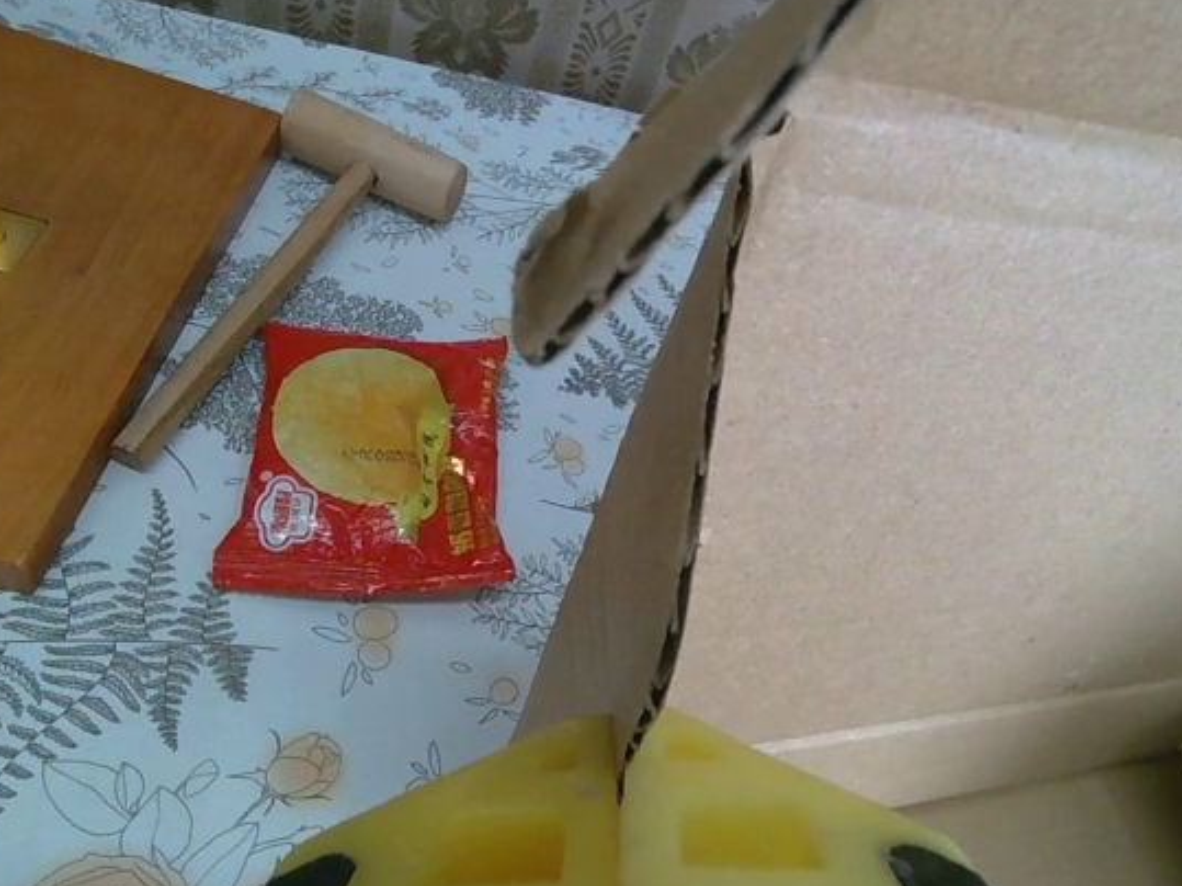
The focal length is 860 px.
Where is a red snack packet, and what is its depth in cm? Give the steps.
Position in the image: (371, 479)
Endpoints: (255, 458), (495, 472)
Size in pixels = sqrt((495 - 255)^2 + (472 - 458)^2) = 240 px
Real size ≈ 7.6 cm
Distance from the camera = focal length * real size / size in pixels = 860 * 7.6 / 240 = 27.2 cm
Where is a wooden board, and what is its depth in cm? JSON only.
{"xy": [25, 365], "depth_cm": 24.7}
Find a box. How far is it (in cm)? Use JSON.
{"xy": [996, 593], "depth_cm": 17.6}
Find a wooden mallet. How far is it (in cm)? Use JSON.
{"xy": [327, 134], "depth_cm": 33.9}
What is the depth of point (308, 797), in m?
0.221
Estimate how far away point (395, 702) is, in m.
0.241
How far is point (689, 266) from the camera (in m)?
0.397
